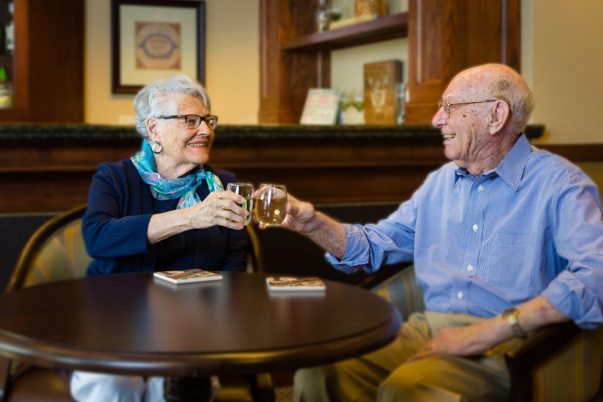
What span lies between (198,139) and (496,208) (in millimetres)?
865

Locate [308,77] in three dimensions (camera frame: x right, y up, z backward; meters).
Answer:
(0.05, 0.88, -5.09)

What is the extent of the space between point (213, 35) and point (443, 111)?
149 inches

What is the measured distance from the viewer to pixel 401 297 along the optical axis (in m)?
2.26

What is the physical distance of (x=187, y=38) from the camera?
5.40 meters

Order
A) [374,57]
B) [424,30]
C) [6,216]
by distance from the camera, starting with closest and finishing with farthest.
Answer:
[6,216] < [424,30] < [374,57]

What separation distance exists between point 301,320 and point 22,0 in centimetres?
376

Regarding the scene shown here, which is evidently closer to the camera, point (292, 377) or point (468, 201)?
point (468, 201)

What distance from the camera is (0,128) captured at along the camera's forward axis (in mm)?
2479

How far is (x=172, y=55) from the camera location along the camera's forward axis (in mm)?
5371

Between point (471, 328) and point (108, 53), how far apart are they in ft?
14.0

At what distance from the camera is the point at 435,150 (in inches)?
124

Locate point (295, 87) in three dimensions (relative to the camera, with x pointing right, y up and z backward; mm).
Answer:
(-40, 807, -5062)

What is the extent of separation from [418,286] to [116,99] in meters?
3.69

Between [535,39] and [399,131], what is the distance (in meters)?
0.82

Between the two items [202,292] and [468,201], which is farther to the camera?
[468,201]

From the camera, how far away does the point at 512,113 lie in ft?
6.46

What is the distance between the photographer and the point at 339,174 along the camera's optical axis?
307 cm

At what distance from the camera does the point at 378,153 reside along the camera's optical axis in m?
3.10

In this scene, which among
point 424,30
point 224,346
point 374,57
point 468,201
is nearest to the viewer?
point 224,346

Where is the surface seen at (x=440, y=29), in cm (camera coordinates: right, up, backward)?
(63, 78, -324)

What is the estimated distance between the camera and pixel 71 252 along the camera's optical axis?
2238 mm

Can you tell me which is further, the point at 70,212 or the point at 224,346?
the point at 70,212
